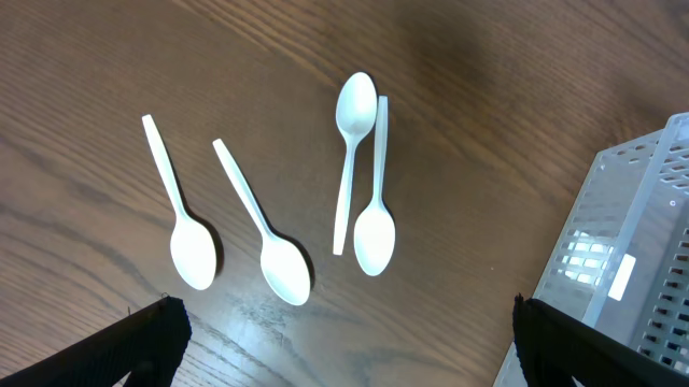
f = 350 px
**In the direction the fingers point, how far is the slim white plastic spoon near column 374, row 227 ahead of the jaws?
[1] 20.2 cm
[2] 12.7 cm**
[1]

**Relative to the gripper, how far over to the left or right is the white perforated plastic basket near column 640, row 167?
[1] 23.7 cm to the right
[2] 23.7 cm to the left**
[1]

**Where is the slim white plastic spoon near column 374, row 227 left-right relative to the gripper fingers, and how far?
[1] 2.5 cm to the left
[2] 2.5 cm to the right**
[2]

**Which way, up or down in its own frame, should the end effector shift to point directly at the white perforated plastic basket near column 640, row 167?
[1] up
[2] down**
[2]

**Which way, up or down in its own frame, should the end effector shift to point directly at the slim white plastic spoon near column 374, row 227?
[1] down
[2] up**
[1]

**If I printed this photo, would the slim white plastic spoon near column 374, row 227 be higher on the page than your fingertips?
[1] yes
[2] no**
[1]

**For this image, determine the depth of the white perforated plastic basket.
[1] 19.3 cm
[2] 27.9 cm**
[2]

